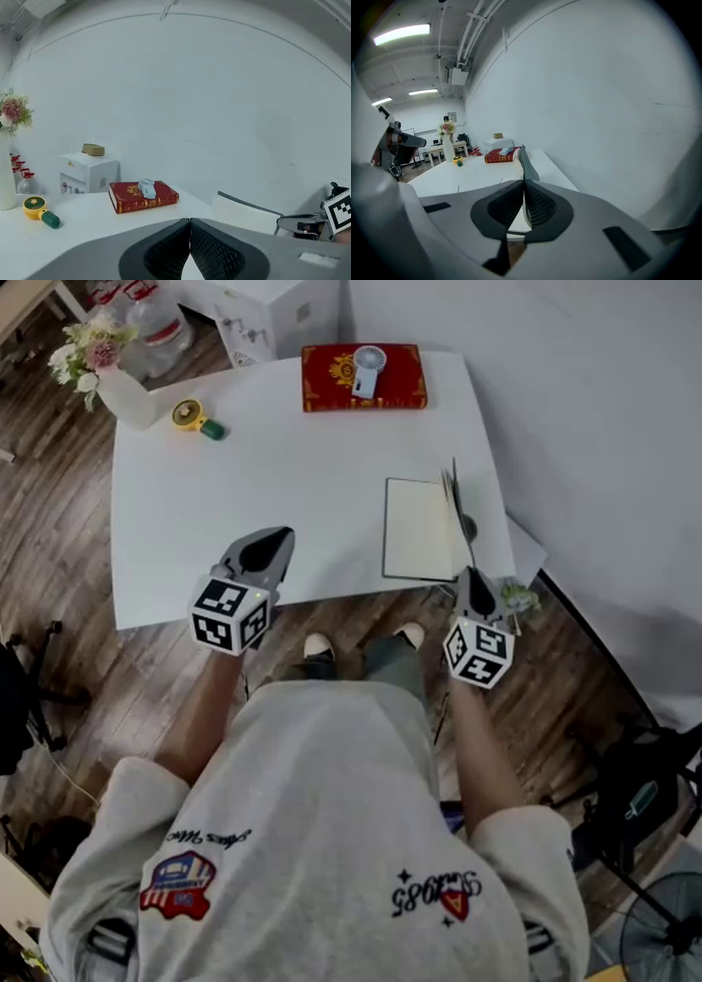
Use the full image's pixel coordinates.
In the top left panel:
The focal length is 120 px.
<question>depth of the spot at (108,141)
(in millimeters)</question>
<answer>It's 900 millimeters away.</answer>
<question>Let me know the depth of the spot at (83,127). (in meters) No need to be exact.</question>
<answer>Looks like 0.95 meters.</answer>
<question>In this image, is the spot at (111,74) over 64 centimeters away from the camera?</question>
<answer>Yes</answer>
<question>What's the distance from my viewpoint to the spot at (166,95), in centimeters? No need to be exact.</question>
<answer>84 centimeters or so.</answer>
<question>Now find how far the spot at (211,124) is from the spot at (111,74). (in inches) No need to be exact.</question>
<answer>Just about 35 inches.</answer>
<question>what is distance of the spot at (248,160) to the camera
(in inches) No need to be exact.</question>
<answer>That's 29 inches.</answer>
